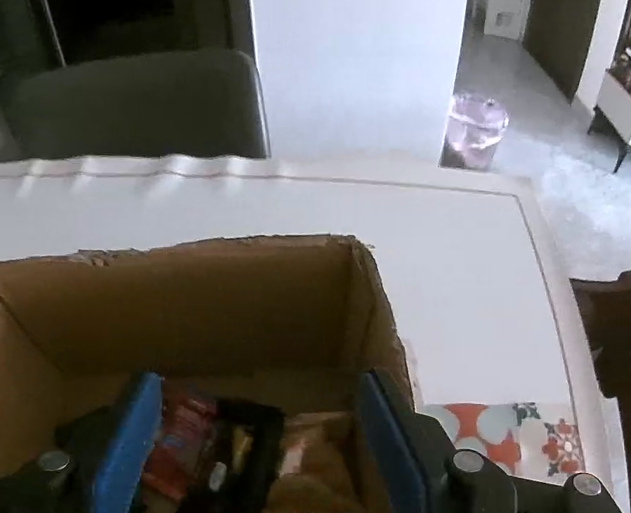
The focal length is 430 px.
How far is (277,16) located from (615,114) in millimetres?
1730

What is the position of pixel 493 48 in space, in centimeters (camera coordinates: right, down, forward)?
(133.7, -148.9, 271.2)

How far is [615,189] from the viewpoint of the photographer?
5.532 feet

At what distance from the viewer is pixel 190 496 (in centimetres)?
23.8

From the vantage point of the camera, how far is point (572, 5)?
6.660 feet

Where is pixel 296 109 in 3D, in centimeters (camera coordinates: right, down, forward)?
(-5.3, -45.4, 129.4)

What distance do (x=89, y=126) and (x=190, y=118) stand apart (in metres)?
0.149

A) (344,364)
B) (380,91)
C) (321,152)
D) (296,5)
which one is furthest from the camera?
(321,152)

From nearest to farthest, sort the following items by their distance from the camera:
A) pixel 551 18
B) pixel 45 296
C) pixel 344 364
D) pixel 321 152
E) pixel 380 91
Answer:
pixel 45 296 < pixel 344 364 < pixel 380 91 < pixel 321 152 < pixel 551 18

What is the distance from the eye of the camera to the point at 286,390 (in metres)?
0.312

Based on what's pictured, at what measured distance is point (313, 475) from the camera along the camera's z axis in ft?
0.801

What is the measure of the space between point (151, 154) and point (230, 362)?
353mm

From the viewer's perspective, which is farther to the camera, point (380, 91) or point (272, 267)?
point (380, 91)

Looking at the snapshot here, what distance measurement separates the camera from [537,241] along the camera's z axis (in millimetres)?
436

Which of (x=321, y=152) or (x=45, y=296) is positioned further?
(x=321, y=152)

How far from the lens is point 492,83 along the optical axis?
2.305 meters

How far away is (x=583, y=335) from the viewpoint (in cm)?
35.5

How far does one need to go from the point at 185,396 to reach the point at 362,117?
1.171 metres

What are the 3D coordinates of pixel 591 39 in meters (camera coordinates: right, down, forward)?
(1.631, -1.221, 1.891)

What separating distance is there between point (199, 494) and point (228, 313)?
11.8cm

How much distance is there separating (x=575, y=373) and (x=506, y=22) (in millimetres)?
3304

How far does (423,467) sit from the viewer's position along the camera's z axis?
78 millimetres

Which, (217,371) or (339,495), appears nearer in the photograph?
(339,495)
